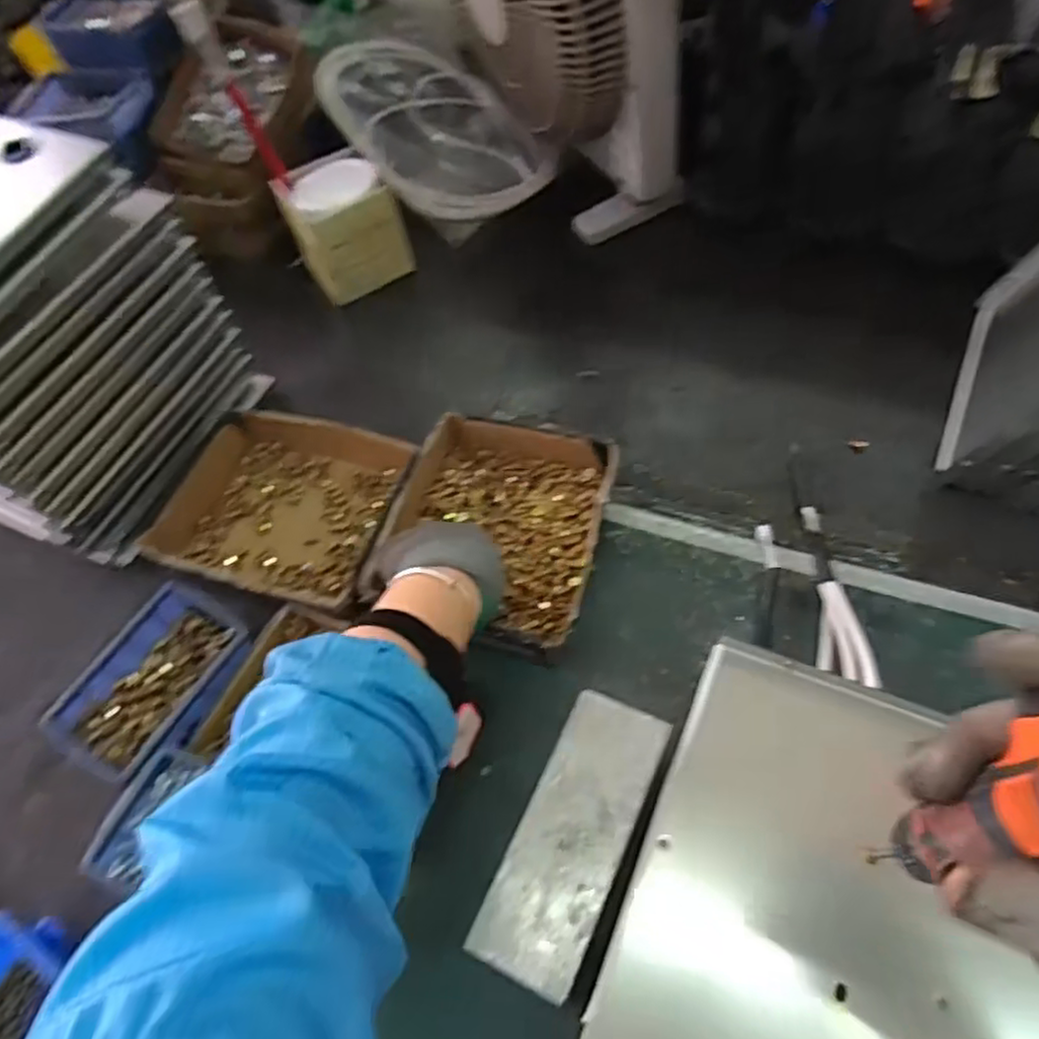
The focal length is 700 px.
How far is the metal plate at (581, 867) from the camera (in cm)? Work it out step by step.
Edges: (622, 702), (511, 980)
True size ≈ 17.2 cm
Size in pixels = sqrt((622 - 511)^2 + (980 - 702)^2) = 299 px
Distance from the camera = focal length * true size / size in pixels = 700 * 17.2 / 299 = 40.3 cm
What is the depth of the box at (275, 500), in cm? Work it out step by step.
Edges: (136, 546), (415, 448)
True size ≈ 27.2 cm
Size in pixels = sqrt((415 - 136)^2 + (546 - 448)^2) = 296 px
Distance from the camera = focal length * true size / size in pixels = 700 * 27.2 / 296 = 64.3 cm
